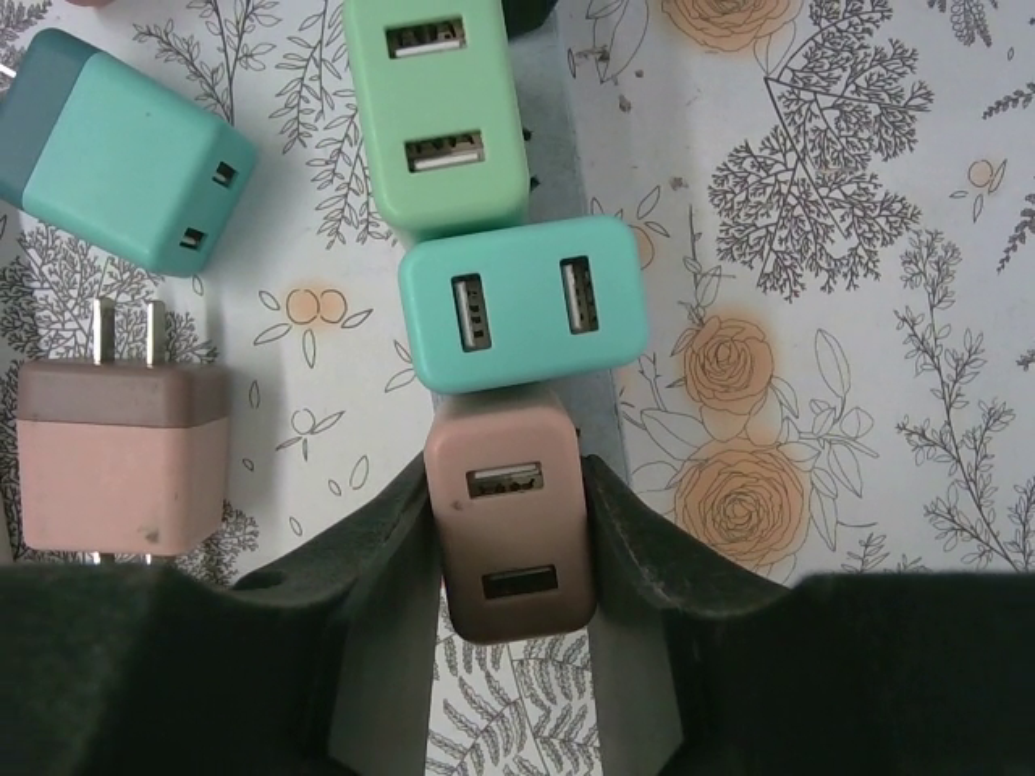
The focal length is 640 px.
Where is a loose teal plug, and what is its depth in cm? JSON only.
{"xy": [122, 154], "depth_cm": 14.3}
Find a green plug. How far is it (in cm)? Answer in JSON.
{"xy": [440, 105], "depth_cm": 10.1}
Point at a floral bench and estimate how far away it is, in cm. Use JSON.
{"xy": [841, 243], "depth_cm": 17.9}
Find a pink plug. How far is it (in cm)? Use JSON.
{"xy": [122, 455], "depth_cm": 14.7}
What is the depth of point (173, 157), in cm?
14.4
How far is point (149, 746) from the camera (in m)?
0.036
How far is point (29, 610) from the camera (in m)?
0.033
